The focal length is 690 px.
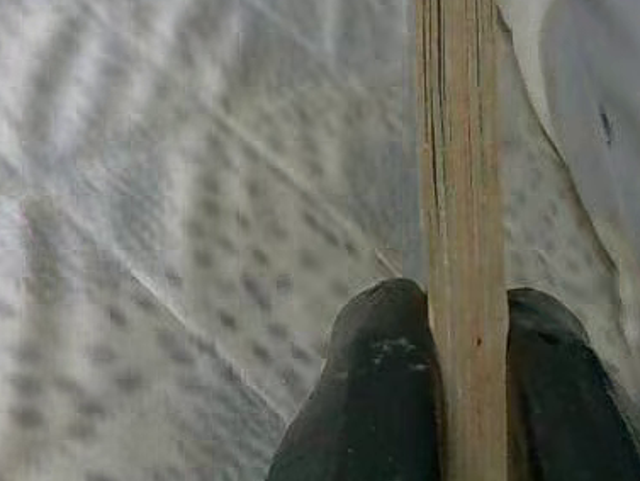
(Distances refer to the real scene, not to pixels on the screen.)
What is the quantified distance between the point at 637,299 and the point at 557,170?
125 millimetres

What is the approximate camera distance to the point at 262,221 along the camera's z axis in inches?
12.31

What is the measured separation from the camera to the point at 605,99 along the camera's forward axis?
1.241 feet

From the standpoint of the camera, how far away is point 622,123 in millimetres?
357

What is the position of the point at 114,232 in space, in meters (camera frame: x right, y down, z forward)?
(-0.080, -0.003, 0.284)

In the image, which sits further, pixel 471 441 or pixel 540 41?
pixel 540 41

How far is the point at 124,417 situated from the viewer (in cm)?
23.5

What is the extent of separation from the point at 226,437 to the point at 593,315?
213mm

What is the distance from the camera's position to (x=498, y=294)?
7.4 centimetres

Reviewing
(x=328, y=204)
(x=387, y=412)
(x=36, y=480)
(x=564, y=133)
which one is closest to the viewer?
(x=387, y=412)

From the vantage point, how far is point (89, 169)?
0.302 m

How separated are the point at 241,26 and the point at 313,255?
16.9 cm

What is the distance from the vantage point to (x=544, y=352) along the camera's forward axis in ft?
0.228

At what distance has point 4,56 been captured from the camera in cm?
33.1

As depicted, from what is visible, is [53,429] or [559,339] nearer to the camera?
[559,339]

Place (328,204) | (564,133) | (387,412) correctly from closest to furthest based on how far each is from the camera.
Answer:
(387,412) → (328,204) → (564,133)

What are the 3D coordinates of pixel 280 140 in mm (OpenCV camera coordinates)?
(-19, -50, 354)

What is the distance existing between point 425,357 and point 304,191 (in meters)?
0.268

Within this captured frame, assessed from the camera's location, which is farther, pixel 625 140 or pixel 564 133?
pixel 564 133

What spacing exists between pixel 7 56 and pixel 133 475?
20.5 cm

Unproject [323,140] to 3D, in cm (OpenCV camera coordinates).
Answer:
(0.3, -5.2, 36.6)

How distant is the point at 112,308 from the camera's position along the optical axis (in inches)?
10.29

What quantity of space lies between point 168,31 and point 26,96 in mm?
94
